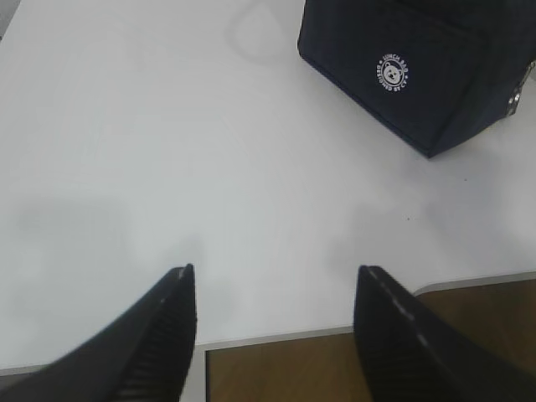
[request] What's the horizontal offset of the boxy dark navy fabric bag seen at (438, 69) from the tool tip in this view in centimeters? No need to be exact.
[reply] Right 13 cm.
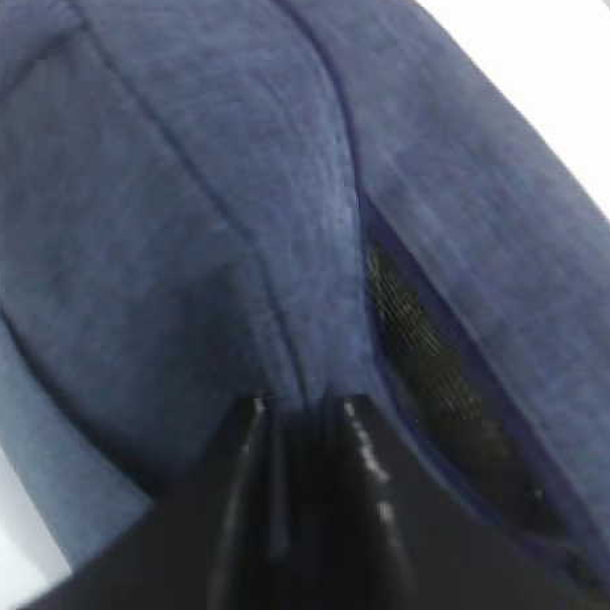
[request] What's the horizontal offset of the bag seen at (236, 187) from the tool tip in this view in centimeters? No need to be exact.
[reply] Left 1 cm.
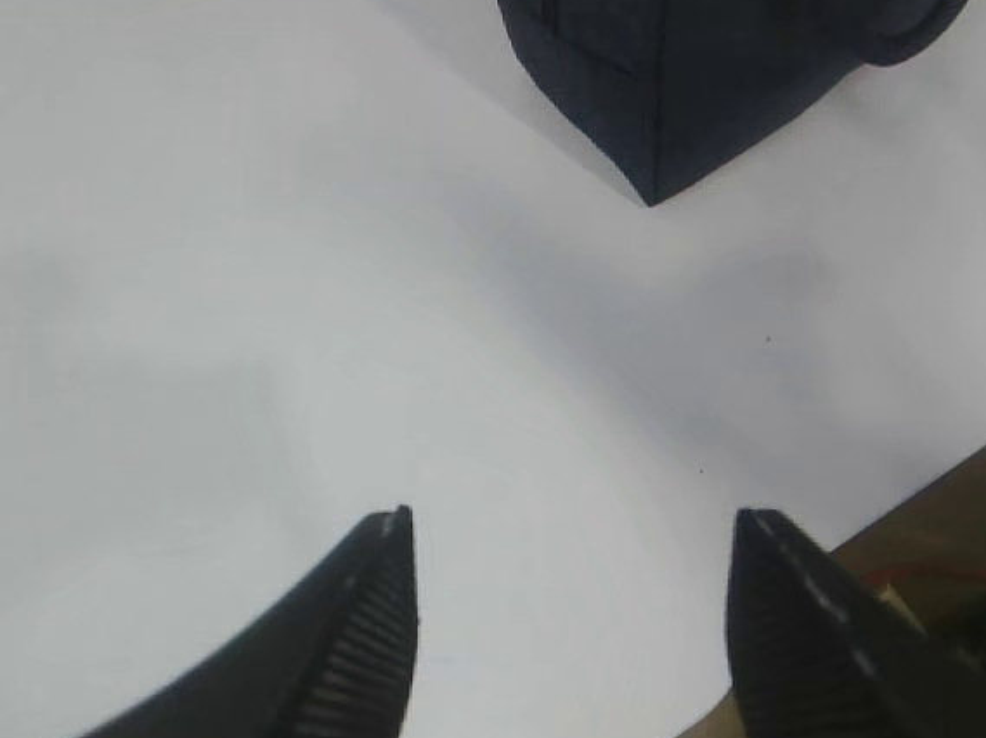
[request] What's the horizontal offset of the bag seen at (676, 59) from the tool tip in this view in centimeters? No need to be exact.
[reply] Right 5 cm.
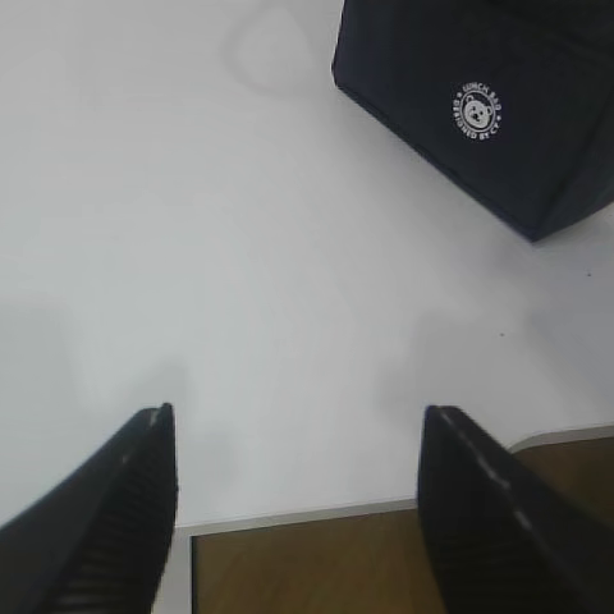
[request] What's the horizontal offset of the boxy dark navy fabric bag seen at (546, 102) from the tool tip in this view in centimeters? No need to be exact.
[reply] Right 13 cm.
